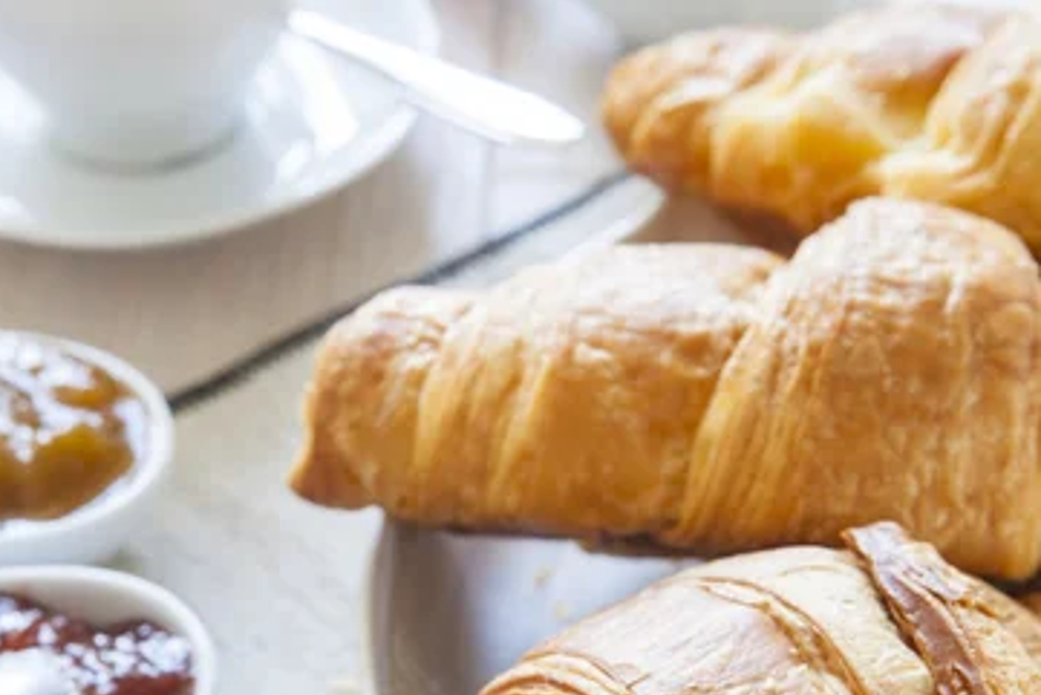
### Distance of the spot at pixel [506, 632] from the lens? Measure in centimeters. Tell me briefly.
Approximately 58.1 cm.

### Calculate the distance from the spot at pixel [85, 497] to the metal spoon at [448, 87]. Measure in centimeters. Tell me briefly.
About 13.0 cm.

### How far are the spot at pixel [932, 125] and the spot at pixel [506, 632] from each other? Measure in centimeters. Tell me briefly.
Estimated: 12.8 cm.

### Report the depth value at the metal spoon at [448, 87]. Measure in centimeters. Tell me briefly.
65.9 cm from the camera.

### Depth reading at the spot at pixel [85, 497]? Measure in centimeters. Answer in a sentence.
It's roughly 59.8 cm from the lens.

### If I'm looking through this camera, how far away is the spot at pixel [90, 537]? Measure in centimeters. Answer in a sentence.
The depth is 59.1 cm.

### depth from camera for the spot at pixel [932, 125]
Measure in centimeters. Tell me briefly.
About 58.4 cm from the camera.

